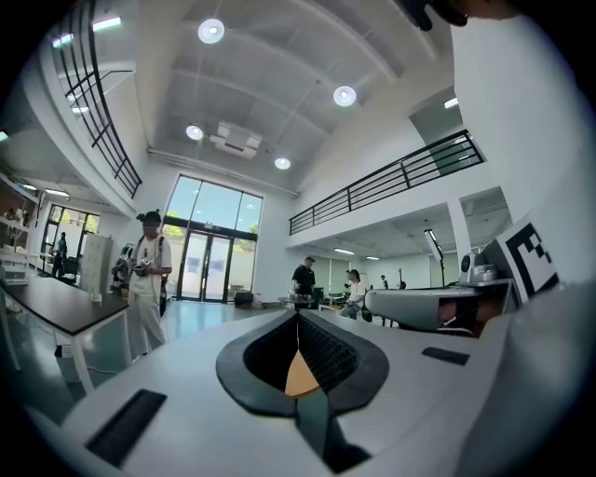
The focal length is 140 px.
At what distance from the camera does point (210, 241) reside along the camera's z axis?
4313 mm

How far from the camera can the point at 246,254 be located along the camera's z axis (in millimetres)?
4888

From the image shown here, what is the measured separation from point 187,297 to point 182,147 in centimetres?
516.6

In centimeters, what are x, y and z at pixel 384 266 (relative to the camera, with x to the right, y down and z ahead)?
(450.3, 129.9, 645.7)

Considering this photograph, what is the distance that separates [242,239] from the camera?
490.8cm

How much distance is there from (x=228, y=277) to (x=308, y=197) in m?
3.98

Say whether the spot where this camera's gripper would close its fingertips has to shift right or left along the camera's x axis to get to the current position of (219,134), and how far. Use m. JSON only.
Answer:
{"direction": "left", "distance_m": 2.266}

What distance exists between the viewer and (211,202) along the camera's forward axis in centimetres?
446.6

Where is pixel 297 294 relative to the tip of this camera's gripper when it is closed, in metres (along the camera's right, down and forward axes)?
(0.021, 1.075, 2.751)

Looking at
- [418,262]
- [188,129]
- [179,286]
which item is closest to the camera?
[188,129]

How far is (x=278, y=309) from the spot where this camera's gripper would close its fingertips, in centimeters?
485.9

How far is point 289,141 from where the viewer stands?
4265 millimetres

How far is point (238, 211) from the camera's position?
4.96m

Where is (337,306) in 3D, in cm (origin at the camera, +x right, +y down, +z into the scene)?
(103.1, 160.8, 324.6)

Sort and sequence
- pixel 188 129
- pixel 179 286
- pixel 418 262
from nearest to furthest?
pixel 188 129 < pixel 179 286 < pixel 418 262

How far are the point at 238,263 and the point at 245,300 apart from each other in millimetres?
1307

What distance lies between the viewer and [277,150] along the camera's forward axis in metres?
4.63

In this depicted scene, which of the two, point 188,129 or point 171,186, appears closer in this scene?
point 188,129

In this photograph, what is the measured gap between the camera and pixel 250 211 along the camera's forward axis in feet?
17.09

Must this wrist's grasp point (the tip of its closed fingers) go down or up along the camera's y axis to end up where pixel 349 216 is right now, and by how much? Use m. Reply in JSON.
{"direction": "up", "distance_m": 0.642}

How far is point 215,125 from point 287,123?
2333 millimetres

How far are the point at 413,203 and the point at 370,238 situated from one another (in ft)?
7.78

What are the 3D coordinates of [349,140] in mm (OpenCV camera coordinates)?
(1572, -2985, 3457)

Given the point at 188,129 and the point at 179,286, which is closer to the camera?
the point at 188,129

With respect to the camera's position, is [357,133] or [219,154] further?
[219,154]

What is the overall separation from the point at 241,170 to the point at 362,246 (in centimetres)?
544.1

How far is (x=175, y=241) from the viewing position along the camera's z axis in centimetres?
365.5
